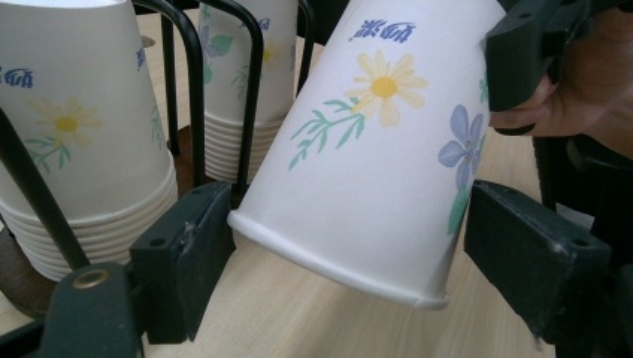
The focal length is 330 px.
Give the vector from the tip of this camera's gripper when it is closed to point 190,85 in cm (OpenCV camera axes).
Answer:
(-6.7, -5.0, 3.2)

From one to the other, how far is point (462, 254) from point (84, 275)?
24.4 cm

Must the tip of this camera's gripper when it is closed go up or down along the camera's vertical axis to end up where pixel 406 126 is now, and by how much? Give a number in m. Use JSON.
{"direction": "up", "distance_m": 0.020}

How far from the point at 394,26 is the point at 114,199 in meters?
0.126

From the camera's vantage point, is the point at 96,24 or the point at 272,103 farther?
the point at 272,103

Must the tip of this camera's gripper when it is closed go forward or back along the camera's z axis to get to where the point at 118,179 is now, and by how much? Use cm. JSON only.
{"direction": "forward", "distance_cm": 1.9}

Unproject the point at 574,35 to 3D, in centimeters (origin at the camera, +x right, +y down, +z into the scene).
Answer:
(7.7, -4.3, 9.6)

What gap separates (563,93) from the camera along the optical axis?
200 mm

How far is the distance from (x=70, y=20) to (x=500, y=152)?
425 millimetres

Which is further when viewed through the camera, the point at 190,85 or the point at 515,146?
the point at 515,146

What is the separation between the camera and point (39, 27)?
94 mm

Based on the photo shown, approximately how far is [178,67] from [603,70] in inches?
15.45

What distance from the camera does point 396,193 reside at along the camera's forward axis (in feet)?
0.242

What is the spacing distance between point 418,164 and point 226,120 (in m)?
0.154

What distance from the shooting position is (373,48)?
0.080 meters

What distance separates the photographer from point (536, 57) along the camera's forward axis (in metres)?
0.086

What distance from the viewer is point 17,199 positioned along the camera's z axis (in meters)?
0.124

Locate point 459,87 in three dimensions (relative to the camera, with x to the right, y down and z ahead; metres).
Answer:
(0.035, -0.023, 0.080)

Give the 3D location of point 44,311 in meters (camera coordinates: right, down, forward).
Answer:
(-0.124, 0.060, 0.146)

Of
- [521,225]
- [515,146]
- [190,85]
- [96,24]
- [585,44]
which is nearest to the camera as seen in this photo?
[521,225]

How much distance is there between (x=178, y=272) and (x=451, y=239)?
65 mm

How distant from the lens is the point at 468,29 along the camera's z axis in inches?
3.19

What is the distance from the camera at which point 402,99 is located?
77mm

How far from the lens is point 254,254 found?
206 millimetres

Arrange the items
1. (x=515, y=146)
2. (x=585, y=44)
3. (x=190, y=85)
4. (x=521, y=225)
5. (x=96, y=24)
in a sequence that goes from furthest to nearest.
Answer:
1. (x=515, y=146)
2. (x=585, y=44)
3. (x=190, y=85)
4. (x=96, y=24)
5. (x=521, y=225)

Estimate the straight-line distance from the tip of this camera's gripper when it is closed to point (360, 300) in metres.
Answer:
0.108
